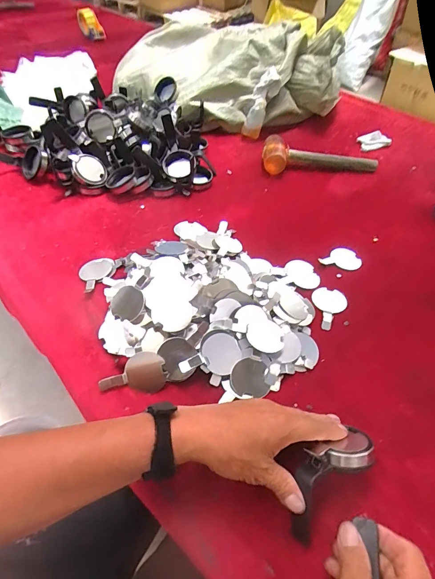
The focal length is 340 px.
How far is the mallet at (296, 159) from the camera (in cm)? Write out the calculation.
Edge pixels: (261, 161), (378, 161)
Real size: about 28.2 cm
Size in pixels = 378 - 261 = 117 px
Distance from the camera = focal length * real size / size in pixels = 340 * 28.2 / 117 = 81.9 cm
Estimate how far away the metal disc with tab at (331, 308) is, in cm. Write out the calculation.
Edge pixels: (325, 287), (325, 330)
Real size: about 7.0 cm
Size in pixels = 330 - 287 = 43 px
Distance from the camera = focal length * real size / size in pixels = 340 * 7.0 / 43 = 55.3 cm
